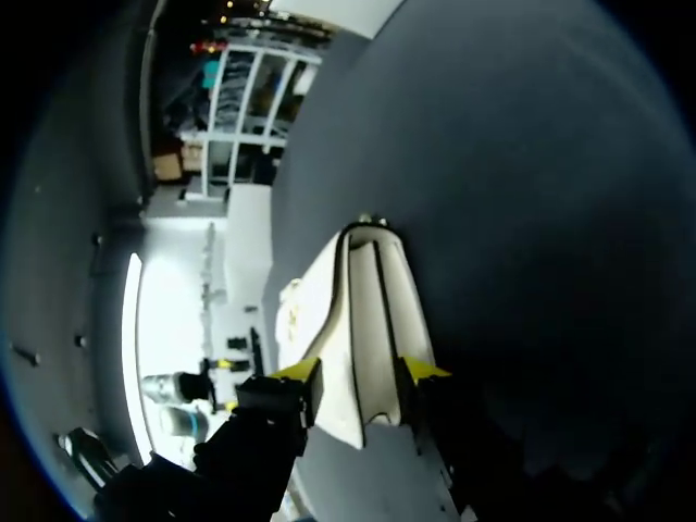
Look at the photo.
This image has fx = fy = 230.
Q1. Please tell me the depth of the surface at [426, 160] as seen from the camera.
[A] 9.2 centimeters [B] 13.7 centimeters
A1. B

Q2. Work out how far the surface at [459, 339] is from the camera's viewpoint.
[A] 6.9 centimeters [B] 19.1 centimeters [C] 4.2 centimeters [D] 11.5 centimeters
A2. D

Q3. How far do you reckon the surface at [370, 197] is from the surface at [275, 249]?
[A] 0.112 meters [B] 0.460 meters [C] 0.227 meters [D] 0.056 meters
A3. B

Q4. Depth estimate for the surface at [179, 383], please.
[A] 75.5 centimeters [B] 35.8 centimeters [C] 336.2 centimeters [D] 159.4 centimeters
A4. B

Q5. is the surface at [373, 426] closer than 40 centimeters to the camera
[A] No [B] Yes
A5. B

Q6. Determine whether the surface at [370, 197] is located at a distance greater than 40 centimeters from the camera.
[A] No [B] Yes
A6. A

